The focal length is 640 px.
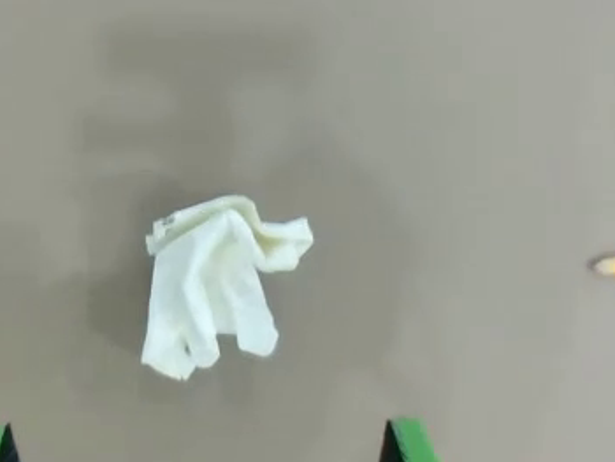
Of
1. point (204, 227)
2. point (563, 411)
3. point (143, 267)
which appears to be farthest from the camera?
point (563, 411)

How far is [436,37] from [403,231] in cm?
8.0

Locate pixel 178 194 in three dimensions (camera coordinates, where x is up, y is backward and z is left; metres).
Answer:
(0.014, -0.239, 0.049)

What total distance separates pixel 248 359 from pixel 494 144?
135 mm

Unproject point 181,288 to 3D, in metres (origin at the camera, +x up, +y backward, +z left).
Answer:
(-0.019, -0.210, 0.042)

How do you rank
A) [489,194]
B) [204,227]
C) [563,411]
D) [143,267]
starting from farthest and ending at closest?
[563,411]
[489,194]
[143,267]
[204,227]

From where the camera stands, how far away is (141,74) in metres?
0.231

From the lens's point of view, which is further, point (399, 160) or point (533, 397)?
point (533, 397)

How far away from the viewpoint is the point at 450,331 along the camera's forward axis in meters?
0.267

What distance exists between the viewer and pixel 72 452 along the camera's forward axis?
24.2 centimetres

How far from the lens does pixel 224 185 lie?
0.241 meters

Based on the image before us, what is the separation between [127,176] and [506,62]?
0.164 meters

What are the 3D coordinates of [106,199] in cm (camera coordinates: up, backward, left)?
(1.2, -23.3, 7.6)

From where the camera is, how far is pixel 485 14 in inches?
10.03

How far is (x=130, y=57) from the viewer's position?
22.9cm

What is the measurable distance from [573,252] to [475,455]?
10.3 cm

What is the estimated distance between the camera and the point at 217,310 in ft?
0.707

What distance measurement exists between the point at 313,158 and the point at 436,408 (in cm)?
12.1

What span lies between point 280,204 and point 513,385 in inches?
5.34

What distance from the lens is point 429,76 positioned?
25.3cm

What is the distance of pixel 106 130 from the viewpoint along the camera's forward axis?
23.1cm

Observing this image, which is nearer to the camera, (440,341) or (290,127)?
(290,127)

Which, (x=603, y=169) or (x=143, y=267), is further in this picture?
(x=603, y=169)
